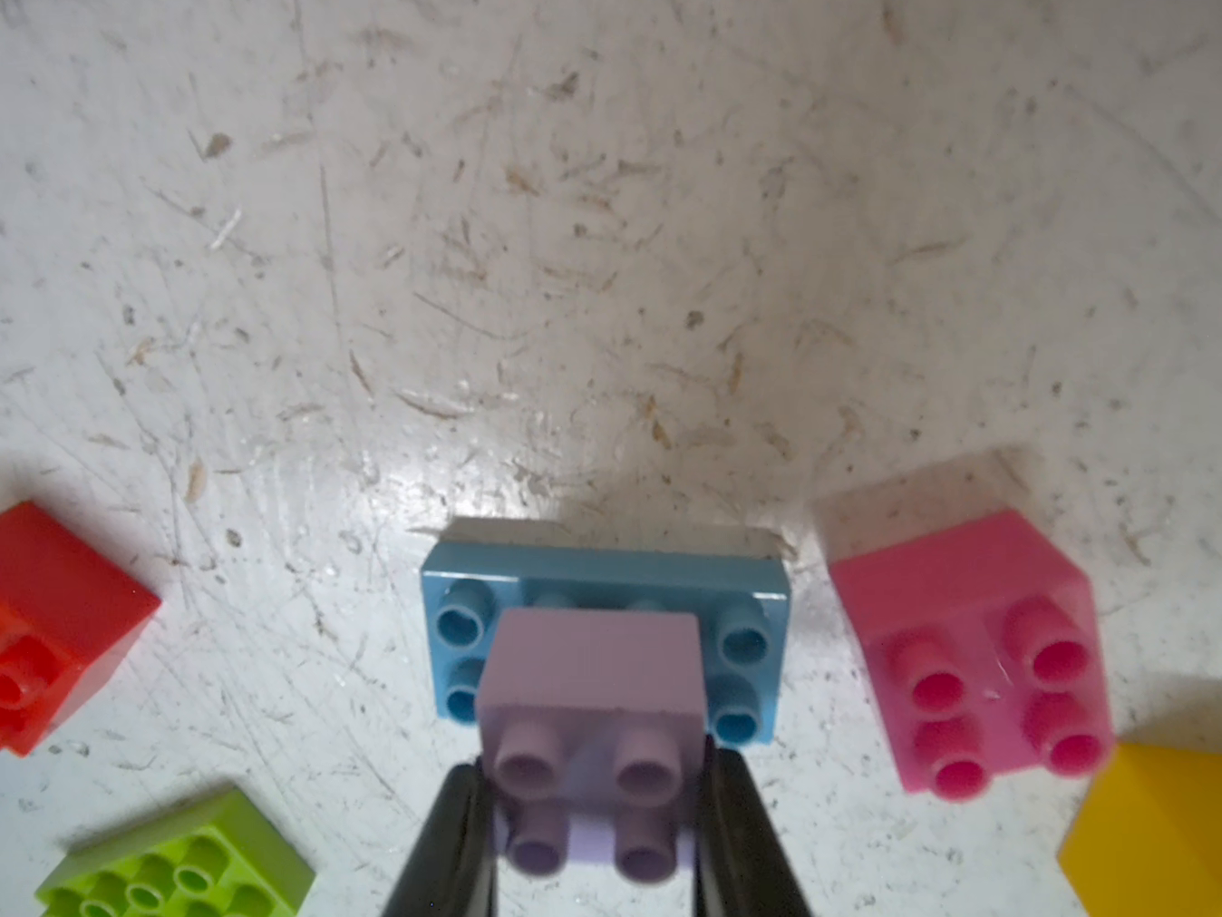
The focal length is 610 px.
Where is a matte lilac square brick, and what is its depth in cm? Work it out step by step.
Pixel: (592, 686)
Edge pixels: (482, 741), (704, 749)
Apparent span = sqrt((704 - 482)**2 + (749 - 741)**2) = 222 px
Physical span ~ 2.9 cm
Distance from the camera = focal length * physical span / apparent span = 610 * 2.9 / 222 = 8.0 cm
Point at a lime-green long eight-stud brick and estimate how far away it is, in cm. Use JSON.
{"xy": [193, 879], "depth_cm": 13.7}
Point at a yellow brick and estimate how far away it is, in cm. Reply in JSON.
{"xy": [1215, 863], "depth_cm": 9.5}
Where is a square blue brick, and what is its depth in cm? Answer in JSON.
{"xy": [477, 580], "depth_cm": 10.3}
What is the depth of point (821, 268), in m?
0.096
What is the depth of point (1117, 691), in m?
0.114
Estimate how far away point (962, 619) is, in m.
0.090
